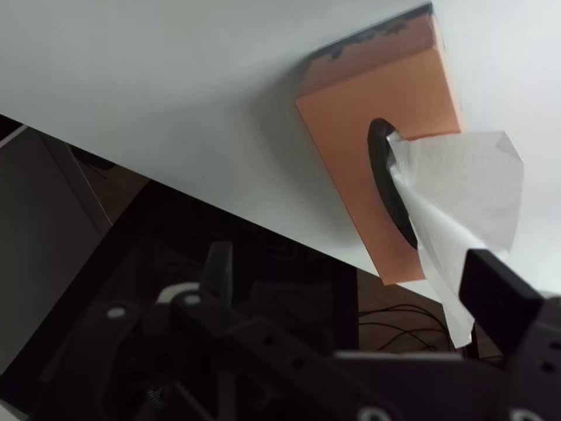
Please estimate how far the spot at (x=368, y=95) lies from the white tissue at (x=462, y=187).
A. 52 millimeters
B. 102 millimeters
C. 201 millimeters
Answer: B. 102 millimeters
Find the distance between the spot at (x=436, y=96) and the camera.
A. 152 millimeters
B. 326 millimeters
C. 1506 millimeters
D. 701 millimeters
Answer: B. 326 millimeters
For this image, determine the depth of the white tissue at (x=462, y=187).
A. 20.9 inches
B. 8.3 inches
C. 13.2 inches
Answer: C. 13.2 inches
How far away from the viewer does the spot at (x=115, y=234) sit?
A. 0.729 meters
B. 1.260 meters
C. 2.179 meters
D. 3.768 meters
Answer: A. 0.729 meters
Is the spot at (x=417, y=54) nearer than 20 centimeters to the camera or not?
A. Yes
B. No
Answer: B. No
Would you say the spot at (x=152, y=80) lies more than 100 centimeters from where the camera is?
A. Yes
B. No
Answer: B. No
